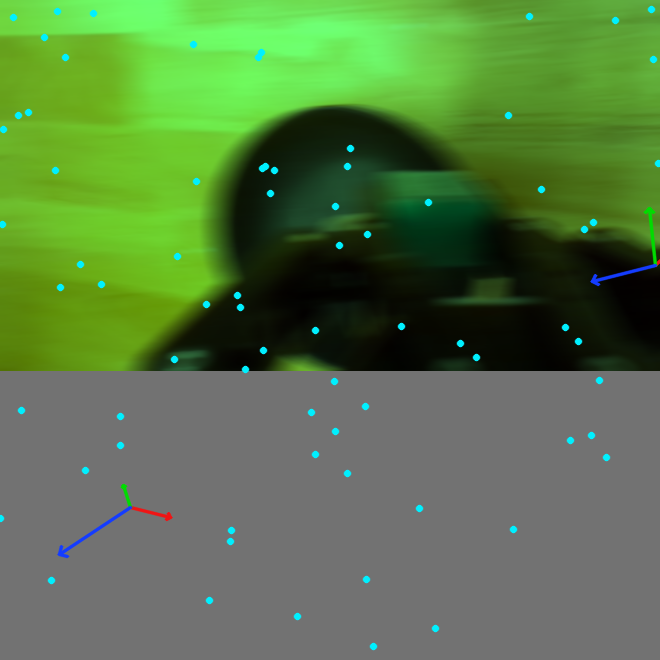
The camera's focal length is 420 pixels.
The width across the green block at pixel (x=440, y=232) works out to 3.4 cm.
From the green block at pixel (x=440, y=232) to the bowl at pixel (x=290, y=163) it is 16.0 cm.
